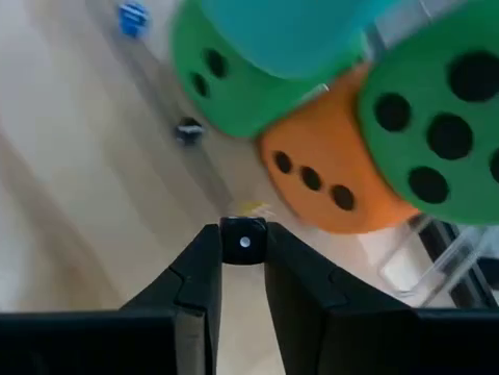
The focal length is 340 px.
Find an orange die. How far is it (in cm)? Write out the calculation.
Position in the image: (333, 186)
Opposite edges: (311, 101), (356, 233)
Apparent size = √((356 - 311)² + (233 - 101)²) = 139 px
Real size ≈ 7.7 cm
Distance = focal length · real size / apparent size = 340 · 7.7 / 139 = 18.8 cm
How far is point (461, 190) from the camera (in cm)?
13.0
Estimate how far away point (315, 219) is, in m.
0.215
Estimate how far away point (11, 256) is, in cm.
18.2
